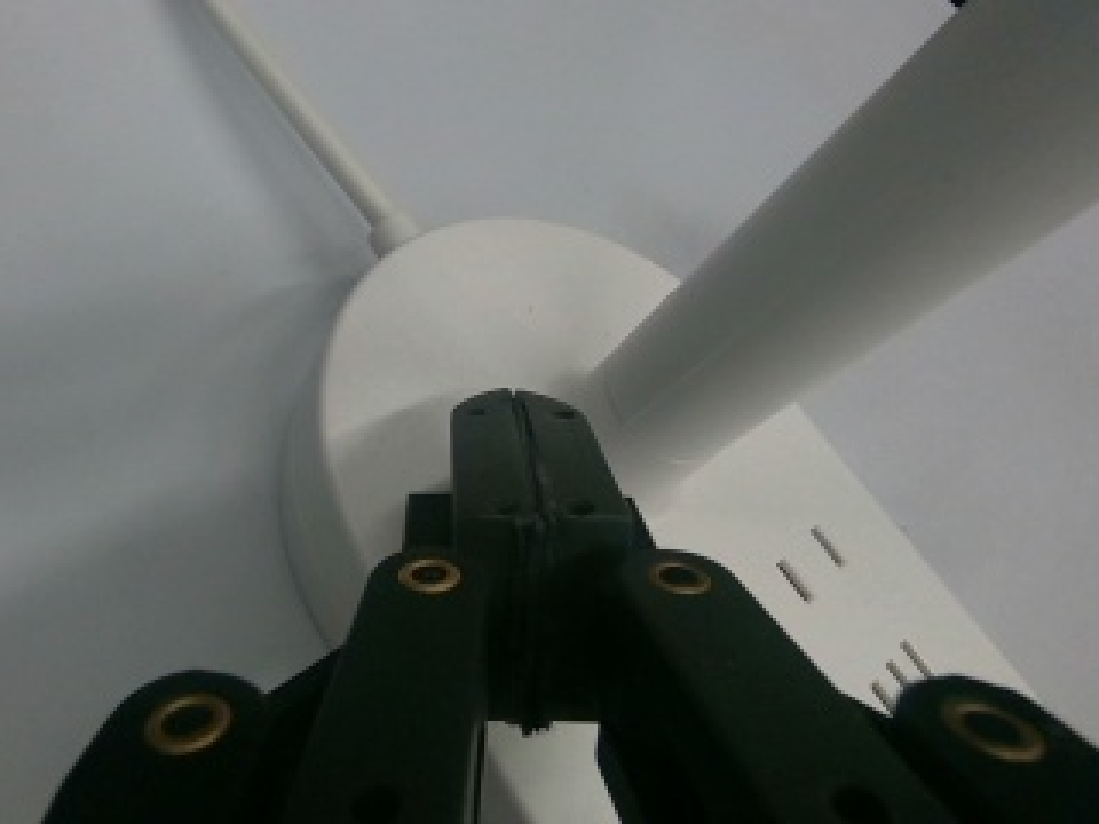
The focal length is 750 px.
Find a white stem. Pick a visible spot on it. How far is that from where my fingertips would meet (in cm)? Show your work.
Where the fingertips would meet: at (506, 462), depth ≈ 11.4 cm
White stem: at (1011, 128), depth ≈ 6.4 cm
Forward = object depth - fingertip depth = 6.4 - 11.4 = -5.0 cm
Right of the fingertips ≈ 4.0 cm
Down from the fingertips ≈ -3.2 cm
Distance = √(forward² + right² + down²) = √((-5.0)² + 4.0² + (-3.2)²) = 7.2 cm
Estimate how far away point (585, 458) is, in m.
0.086
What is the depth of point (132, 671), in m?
0.110
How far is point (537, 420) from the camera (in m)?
0.094
